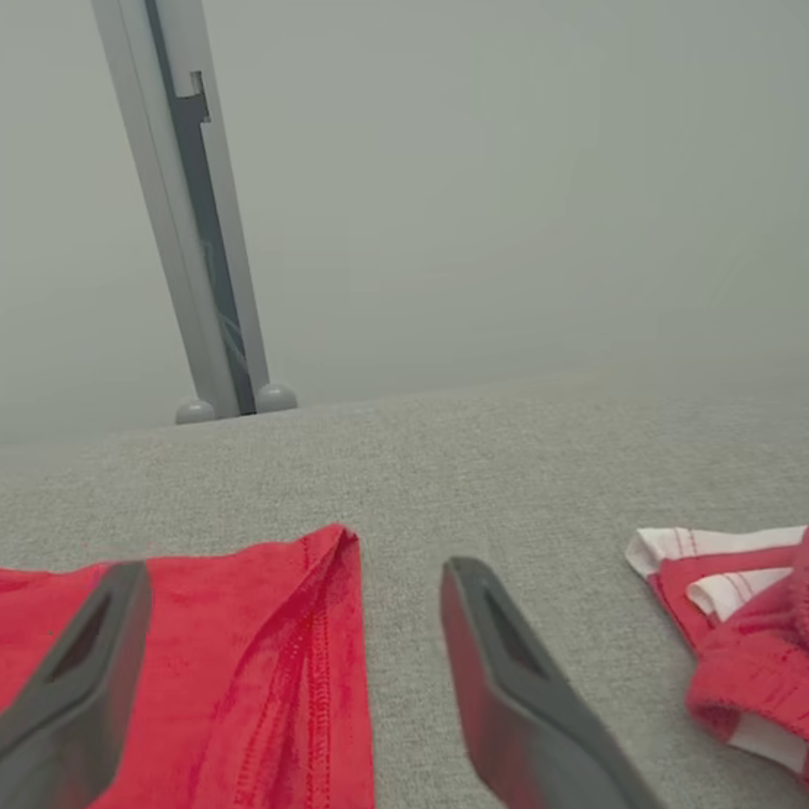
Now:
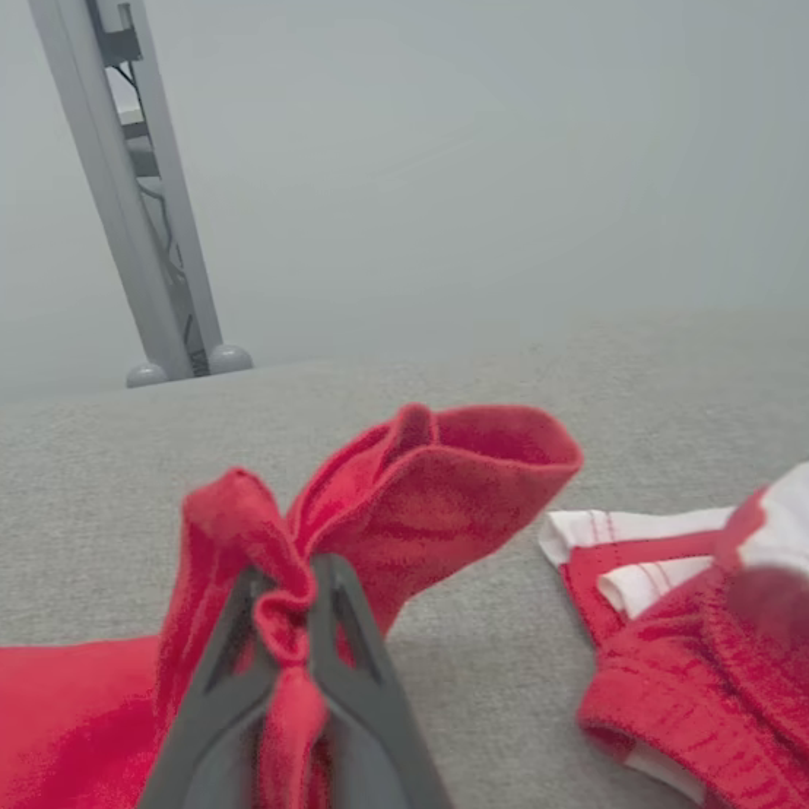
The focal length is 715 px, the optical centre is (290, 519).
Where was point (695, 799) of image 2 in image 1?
[795, 769]
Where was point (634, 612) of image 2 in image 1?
[724, 614]
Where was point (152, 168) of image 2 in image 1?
[212, 222]
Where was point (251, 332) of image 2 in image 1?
[295, 373]
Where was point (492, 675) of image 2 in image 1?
[599, 670]
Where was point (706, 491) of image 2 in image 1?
[769, 514]
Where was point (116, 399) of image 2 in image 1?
[197, 431]
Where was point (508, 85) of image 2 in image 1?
[546, 151]
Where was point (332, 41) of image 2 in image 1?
[385, 110]
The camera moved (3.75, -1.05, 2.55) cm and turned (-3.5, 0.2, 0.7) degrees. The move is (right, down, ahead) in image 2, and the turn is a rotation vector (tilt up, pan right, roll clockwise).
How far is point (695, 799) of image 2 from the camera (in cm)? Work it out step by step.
In image 1: (795, 769)
Lens distortion: small
Without the rotation = (795, 769) rotated by (3.5, -0.2, -0.7) degrees = (785, 714)
Disparity in x = 785 - 695 = 90 px
Pixels from centre = 785 - 290 = 495 px
Depth = (focal length * move right - pixels from centre * move ahead) / disparity = (715 * 3.75 - 495 * 2.55) / 90 = (2681.25 - 1262.25) / 90 = 1419 / 90 = 15.8 cm
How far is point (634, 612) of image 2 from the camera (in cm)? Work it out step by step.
In image 1: (724, 614)
Lens distortion: small
Without the rotation = (724, 614) rotated by (3.5, -0.2, -0.7) degrees = (719, 564)
Disparity in x = 719 - 634 = 85 px
Pixels from centre = 719 - 290 = 429 px
Depth = (focal length * move right - pixels from centre * move ahead) / disparity = (715 * 3.75 - 429 * 2.55) / 85 = (2681.25 - 1093.95) / 85 = 1587.3 / 85 = 18.7 cm
